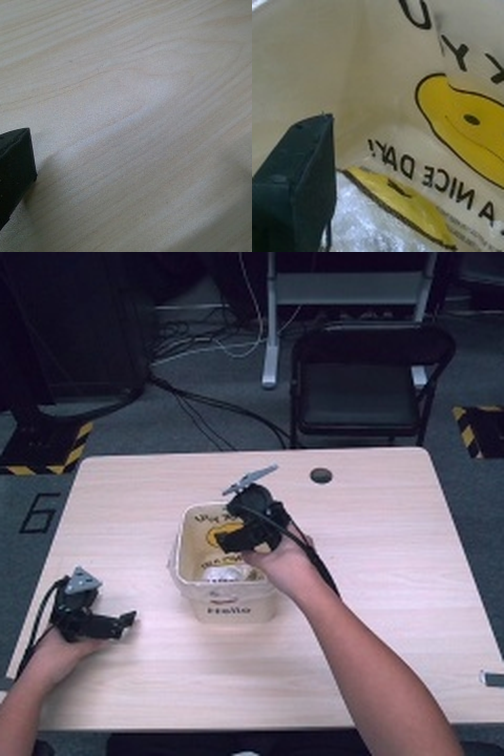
- Point <475, 61> and point <394, 210>: which of them is farther from the lens?
= point <394, 210>
- how far away is point <457, 56> from the plastic bag at <470, 113>
Use centimetres.
= 3.4
- What's the z-distance of the plastic bag at <470, 113> from the camera? Use centimetres.
= 18.9
- Looking at this photo, is point <361, 118> or point <457, 56> farther from where the picture was taken?
= point <361, 118>
- Tell me the distance from the viewpoint to point <490, 70>. Use centimetres.
= 15.8
- What distance separates point <455, 157> from point <361, 118>? Use centimetres.
= 5.9
- Would you say point <455, 157> or point <275, 59> is farther from the camera?
= point <455, 157>
